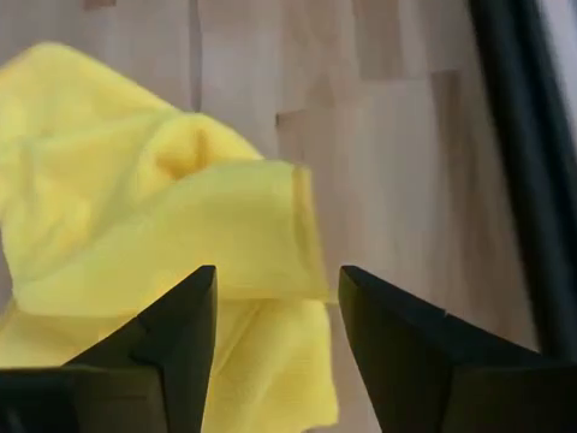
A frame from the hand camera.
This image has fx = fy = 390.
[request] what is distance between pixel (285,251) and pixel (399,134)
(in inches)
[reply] Approximately 3.6 inches
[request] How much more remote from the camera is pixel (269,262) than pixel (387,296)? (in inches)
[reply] Approximately 1.9 inches
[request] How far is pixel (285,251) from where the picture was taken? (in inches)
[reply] Approximately 5.2 inches
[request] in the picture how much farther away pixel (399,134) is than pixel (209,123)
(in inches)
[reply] Approximately 1.0 inches
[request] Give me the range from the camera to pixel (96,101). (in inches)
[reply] Approximately 8.1 inches
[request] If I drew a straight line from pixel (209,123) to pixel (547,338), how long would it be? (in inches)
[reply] Approximately 6.2 inches
